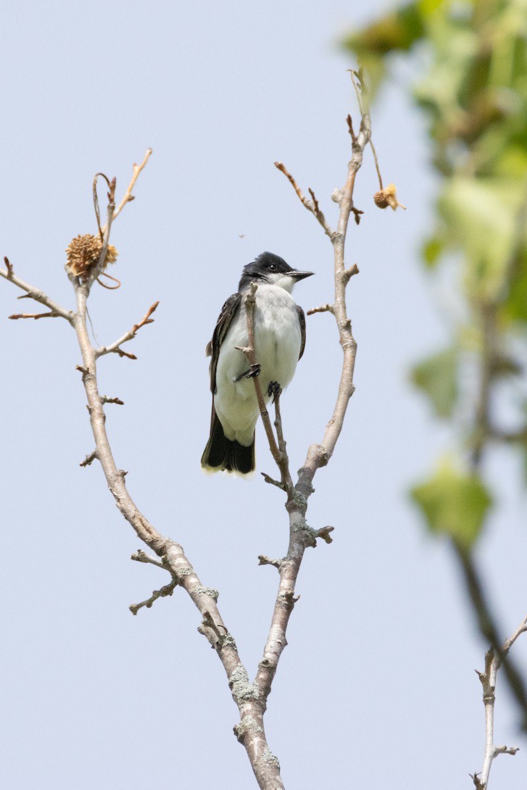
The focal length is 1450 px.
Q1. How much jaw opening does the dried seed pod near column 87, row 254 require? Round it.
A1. 4 cm.

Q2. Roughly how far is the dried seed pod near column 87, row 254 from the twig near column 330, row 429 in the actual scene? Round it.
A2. 26 cm.

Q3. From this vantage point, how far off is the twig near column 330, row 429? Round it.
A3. 124 cm.

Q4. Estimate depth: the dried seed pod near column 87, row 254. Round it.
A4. 125 cm.

